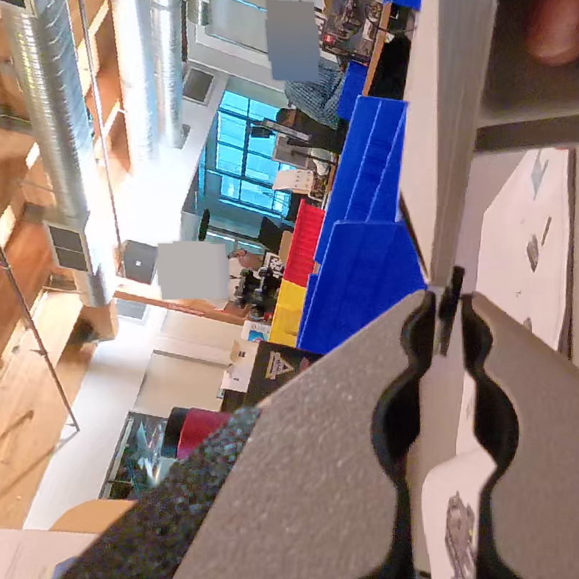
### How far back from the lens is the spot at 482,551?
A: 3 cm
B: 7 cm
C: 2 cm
B

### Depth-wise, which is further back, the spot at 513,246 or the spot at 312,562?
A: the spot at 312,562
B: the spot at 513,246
B

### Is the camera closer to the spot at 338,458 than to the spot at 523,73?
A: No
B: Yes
B

